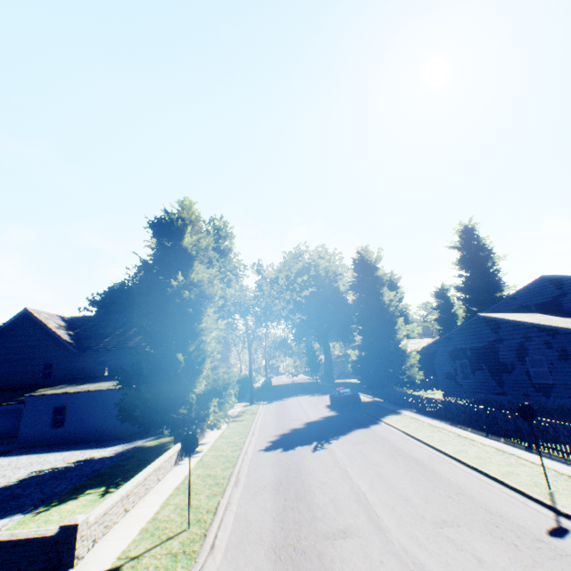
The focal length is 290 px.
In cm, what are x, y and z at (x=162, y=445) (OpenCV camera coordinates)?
(-747, 975, 1738)

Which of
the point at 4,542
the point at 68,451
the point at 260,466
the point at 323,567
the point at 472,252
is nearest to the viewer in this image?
the point at 323,567

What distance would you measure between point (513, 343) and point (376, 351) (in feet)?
38.0

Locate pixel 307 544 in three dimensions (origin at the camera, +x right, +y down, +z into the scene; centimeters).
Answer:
(52, 614, 677)

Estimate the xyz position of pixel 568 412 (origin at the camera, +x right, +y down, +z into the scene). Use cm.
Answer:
(1756, 788, 1770)

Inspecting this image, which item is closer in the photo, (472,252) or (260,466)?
(260,466)

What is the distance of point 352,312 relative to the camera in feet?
198

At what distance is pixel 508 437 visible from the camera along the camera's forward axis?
13688 millimetres

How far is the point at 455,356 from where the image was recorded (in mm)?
22859

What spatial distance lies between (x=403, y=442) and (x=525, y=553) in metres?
8.61

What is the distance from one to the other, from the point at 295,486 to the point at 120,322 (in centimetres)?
2801

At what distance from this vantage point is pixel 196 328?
17109 millimetres

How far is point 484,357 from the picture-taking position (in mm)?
20734

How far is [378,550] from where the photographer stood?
6.36m

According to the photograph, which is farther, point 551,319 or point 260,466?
point 551,319

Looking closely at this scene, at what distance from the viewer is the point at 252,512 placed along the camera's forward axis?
8.48 meters

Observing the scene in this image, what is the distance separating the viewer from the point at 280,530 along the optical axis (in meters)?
7.44

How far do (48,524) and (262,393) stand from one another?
39.6m

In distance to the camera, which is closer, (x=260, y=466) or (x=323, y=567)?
(x=323, y=567)

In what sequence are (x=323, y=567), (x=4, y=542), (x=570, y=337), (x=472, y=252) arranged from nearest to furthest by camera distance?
(x=323, y=567), (x=4, y=542), (x=570, y=337), (x=472, y=252)

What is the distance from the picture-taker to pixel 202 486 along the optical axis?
10.4m

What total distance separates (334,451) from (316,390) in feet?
107

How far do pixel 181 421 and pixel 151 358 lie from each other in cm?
385
